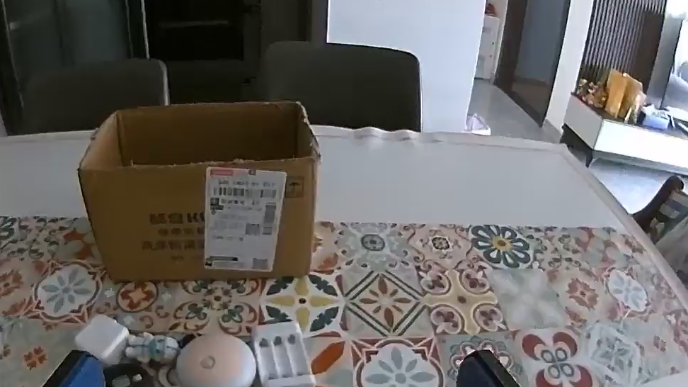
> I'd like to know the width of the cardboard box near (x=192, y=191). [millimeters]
228 millimeters
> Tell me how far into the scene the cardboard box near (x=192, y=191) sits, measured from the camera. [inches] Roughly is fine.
16 inches
